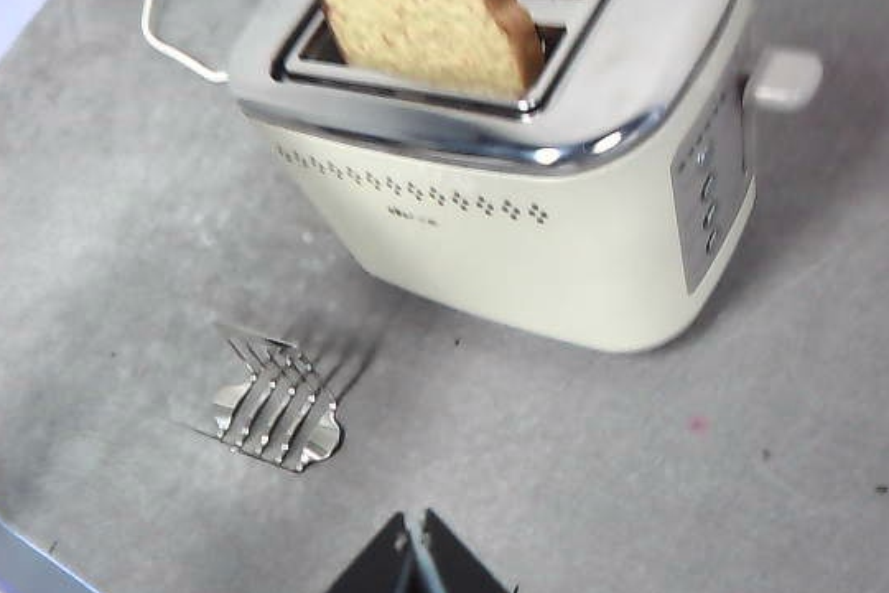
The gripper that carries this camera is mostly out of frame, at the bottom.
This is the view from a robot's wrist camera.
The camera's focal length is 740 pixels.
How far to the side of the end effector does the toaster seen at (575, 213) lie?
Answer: 2.7 inches right
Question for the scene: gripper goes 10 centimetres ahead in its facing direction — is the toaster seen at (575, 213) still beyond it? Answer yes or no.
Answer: Yes
